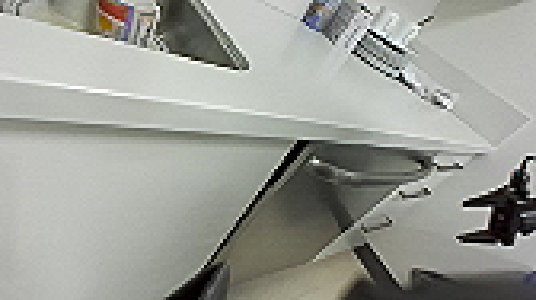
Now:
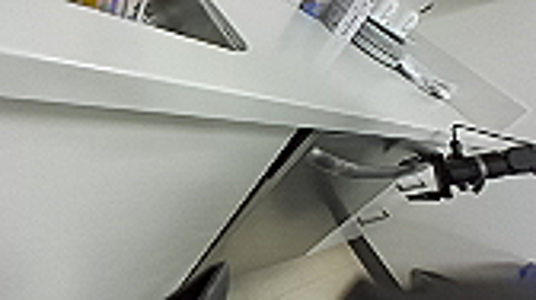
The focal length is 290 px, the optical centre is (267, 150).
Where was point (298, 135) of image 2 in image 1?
[297, 146]
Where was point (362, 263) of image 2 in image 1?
[368, 272]
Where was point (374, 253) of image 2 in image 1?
[380, 261]
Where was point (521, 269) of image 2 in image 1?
[527, 276]
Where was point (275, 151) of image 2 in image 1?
[276, 161]
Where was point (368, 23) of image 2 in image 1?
[370, 36]
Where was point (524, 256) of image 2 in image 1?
[531, 266]
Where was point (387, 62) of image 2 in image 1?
[388, 71]
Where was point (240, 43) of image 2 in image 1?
[243, 62]
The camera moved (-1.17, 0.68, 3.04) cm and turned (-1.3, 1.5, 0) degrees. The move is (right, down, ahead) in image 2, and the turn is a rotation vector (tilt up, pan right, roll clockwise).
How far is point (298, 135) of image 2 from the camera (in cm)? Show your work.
In image 1: (297, 146)
Lens distortion: small
Corrected for the turn = (297, 146) rotated by (1.3, -1.5, 0) degrees = (289, 139)
Disparity in x = 289 - 298 = -9 px, too small to triangulate
Depth: about 50.5 cm
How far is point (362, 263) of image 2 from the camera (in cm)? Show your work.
In image 1: (368, 272)
Lens distortion: small
Corrected for the turn = (368, 272) rotated by (1.3, -1.5, 0) degrees = (359, 263)
Disparity in x = 359 - 362 = -3 px, too small to triangulate
Depth: about 157.6 cm
